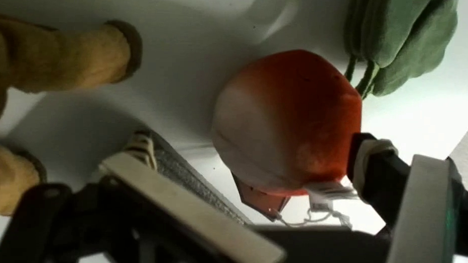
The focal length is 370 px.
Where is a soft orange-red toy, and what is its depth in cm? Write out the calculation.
Position in the image: (288, 104)
Opposite edges: (217, 151), (359, 96)
Apparent span = sqrt((359 - 217)^2 + (151 - 96)^2) = 152 px
Actual span: about 7.6 cm
Depth = focal length * actual span / apparent span = 370 * 7.6 / 152 = 18.5 cm
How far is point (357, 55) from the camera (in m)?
0.224
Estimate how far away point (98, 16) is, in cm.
19.4
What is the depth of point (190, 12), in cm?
21.0
